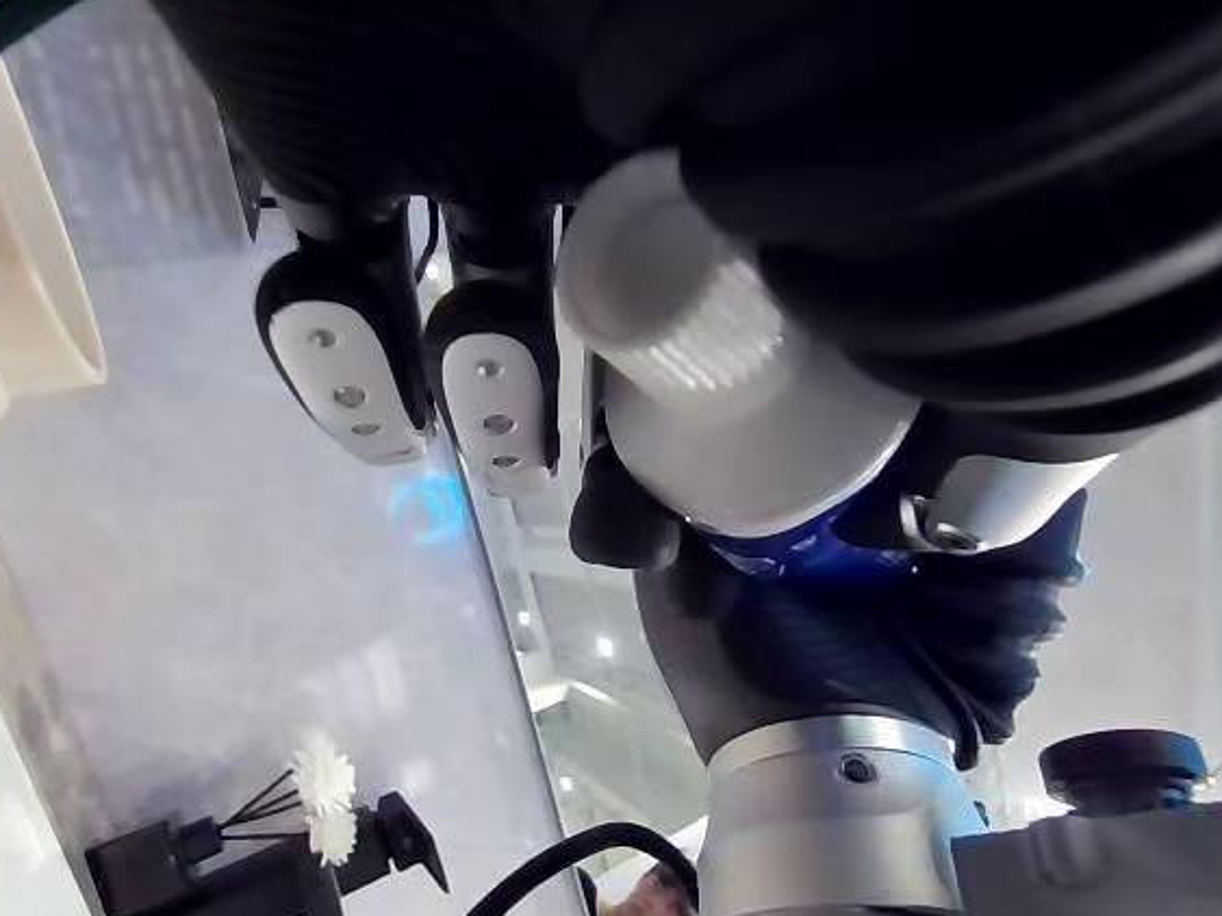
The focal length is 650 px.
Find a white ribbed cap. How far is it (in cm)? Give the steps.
Pixel: (697, 344)
Edges: (587, 193), (746, 411)
Apparent size = sqrt((746 - 587)**2 + (411 - 193)**2) = 270 px
Actual size ~ 3.0 cm
Depth = focal length * actual size / apparent size = 650 * 3.0 / 270 = 7.2 cm
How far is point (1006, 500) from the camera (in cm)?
8.7
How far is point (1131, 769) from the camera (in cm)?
13.6
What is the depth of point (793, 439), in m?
0.083
